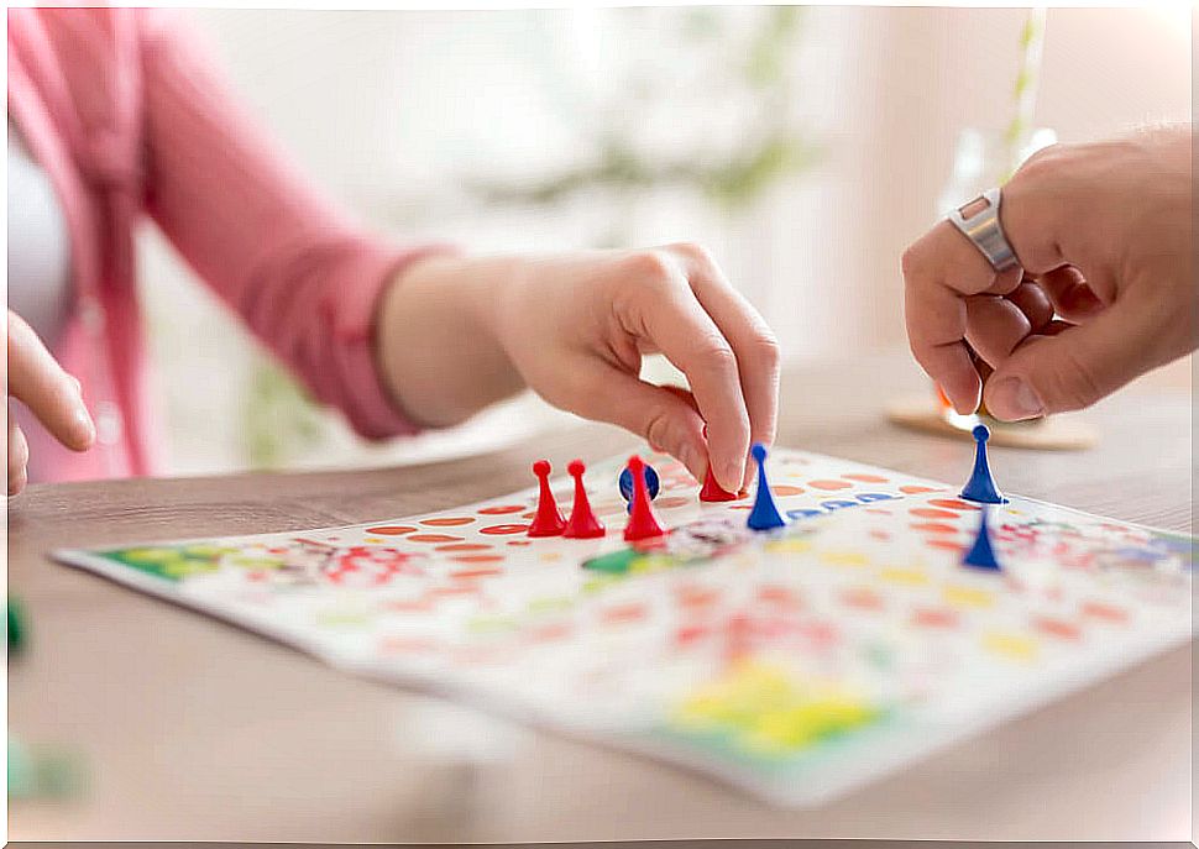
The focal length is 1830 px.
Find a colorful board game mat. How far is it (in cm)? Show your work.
Position in the image: (713, 613)
Edge pixels: (56, 553), (1189, 630)
Span in the image = sqrt((1189 - 56)**2 + (630 - 553)**2) = 1136 px
Real span ~ 34.8 cm
Depth = focal length * real span / span in the image = 1830 * 34.8 / 1136 = 56.1 cm
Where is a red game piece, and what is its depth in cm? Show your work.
Position in the image: (640, 507)
Edge pixels: (635, 456), (644, 539)
Span in the image = sqrt((644 - 635)**2 + (539 - 456)**2) = 83 px
Real span ~ 2.9 cm
Depth = focal length * real span / span in the image = 1830 * 2.9 / 83 = 63.9 cm
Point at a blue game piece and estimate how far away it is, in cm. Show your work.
Position in the image: (763, 497)
Edge pixels: (758, 443), (766, 529)
Span in the image = sqrt((766 - 758)**2 + (529 - 443)**2) = 86 px
Real span ~ 3.1 cm
Depth = focal length * real span / span in the image = 1830 * 3.1 / 86 = 66.0 cm
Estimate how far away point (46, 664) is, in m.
0.558
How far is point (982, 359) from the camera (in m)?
0.727
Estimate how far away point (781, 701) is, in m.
0.497
